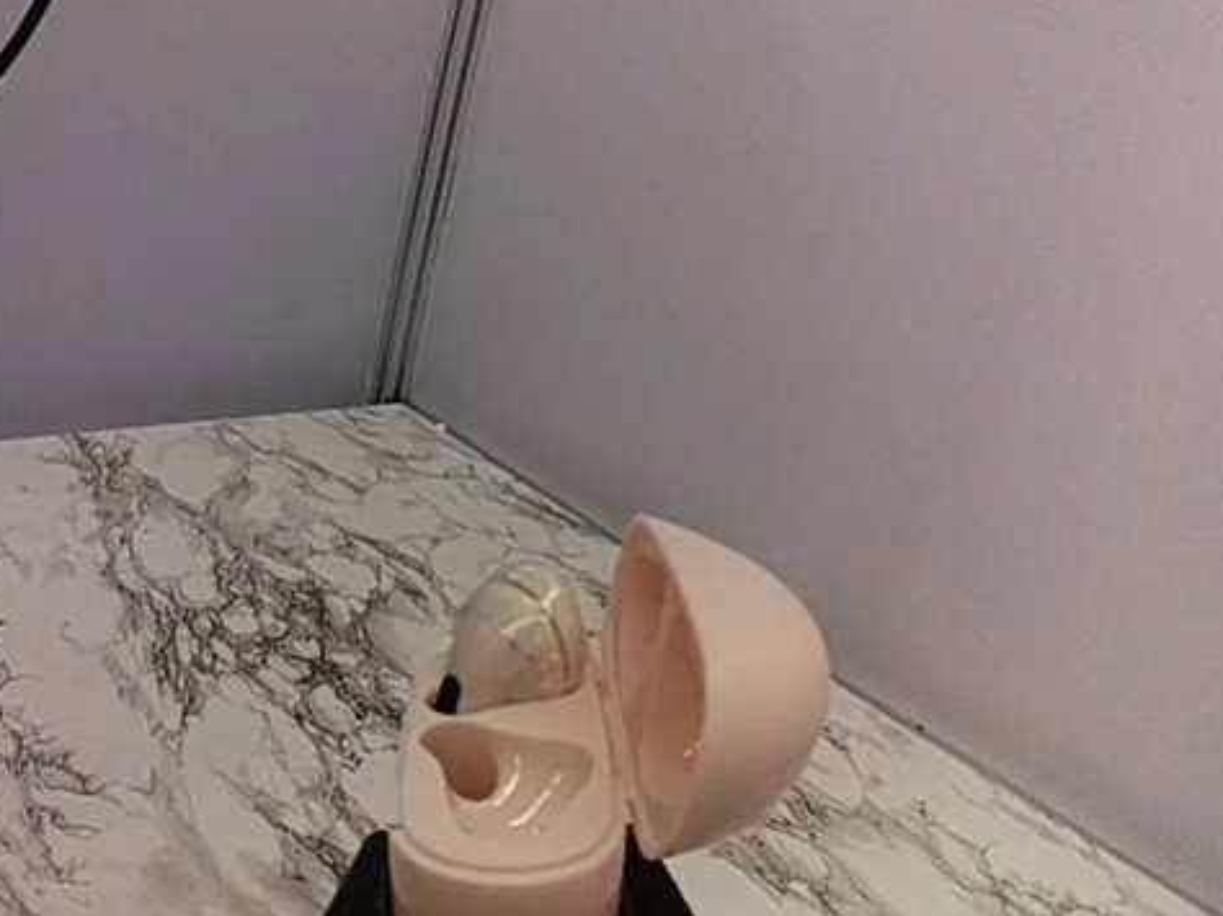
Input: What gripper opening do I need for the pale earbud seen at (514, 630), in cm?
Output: Approx. 1.4 cm.
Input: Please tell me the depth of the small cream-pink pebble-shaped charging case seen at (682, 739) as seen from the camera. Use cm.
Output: Approx. 7.4 cm.
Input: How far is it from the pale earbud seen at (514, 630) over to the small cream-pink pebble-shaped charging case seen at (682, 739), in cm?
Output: Approx. 2.1 cm.
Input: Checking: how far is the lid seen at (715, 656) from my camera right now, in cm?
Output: Approx. 7.3 cm.
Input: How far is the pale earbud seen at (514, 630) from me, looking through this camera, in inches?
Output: Approx. 3.5 in.
